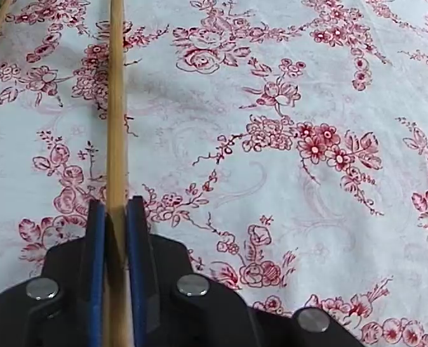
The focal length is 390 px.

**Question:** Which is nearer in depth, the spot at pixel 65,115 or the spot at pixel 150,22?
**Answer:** spot at pixel 65,115

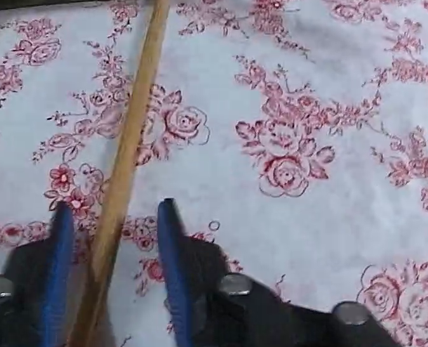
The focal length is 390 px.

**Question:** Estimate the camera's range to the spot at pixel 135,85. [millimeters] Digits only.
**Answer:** 165

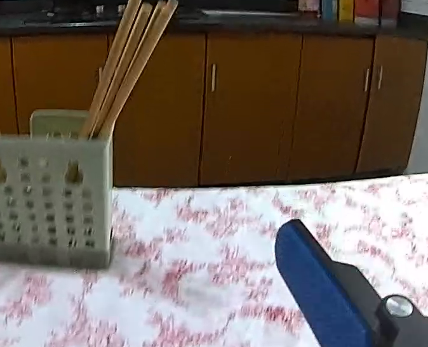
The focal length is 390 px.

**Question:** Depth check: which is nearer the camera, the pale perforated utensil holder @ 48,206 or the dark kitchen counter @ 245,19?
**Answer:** pale perforated utensil holder

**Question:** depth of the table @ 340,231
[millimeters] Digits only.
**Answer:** 475

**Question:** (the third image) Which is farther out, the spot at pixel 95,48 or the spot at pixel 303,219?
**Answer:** spot at pixel 95,48

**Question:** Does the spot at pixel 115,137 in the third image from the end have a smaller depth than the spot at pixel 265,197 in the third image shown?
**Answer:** Yes

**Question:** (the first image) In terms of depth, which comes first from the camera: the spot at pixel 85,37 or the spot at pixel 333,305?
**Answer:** spot at pixel 333,305

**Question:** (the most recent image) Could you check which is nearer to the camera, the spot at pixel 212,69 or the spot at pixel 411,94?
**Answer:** spot at pixel 212,69

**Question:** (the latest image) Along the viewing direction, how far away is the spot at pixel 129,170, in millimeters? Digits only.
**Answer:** 1635

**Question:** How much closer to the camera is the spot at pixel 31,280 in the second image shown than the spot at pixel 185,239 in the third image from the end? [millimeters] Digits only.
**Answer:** 52

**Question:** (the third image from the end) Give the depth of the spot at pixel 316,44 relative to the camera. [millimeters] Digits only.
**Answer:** 199

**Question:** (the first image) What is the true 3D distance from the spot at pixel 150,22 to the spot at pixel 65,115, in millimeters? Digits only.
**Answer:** 74

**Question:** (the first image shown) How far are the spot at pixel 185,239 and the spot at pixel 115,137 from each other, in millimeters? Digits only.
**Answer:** 48

